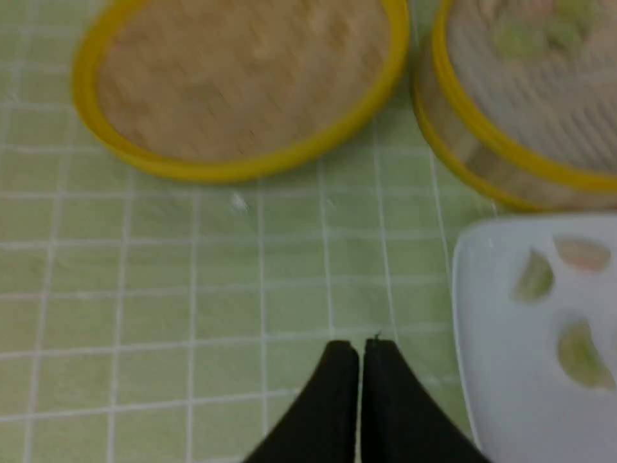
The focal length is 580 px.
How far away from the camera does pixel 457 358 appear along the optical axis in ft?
1.346

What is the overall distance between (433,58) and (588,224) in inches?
7.06

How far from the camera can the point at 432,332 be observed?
1.367ft

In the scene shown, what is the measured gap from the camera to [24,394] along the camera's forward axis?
0.378 metres

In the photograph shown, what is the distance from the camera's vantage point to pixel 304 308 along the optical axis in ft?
1.359

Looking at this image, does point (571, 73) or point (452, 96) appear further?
point (571, 73)

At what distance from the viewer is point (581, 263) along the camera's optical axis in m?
0.440

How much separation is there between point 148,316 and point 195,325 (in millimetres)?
32

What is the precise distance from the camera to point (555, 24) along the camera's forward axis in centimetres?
51.3

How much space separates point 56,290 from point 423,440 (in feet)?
1.238

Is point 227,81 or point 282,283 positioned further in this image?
point 227,81

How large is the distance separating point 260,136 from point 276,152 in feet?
0.143

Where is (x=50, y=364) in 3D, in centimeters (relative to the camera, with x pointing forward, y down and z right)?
(38.7, 8.5, -16.5)

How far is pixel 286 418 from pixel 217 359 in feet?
1.059

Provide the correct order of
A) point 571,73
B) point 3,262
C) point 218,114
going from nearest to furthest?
point 3,262
point 218,114
point 571,73

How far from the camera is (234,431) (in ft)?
1.245

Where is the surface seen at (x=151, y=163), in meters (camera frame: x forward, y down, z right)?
(0.401, -0.046, -0.105)

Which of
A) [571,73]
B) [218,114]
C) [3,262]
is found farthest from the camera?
[571,73]

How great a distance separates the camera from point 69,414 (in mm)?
376

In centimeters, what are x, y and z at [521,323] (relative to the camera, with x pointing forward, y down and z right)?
(41.9, 6.8, 15.7)

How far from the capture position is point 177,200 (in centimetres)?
44.3

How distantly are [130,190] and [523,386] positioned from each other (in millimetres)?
319
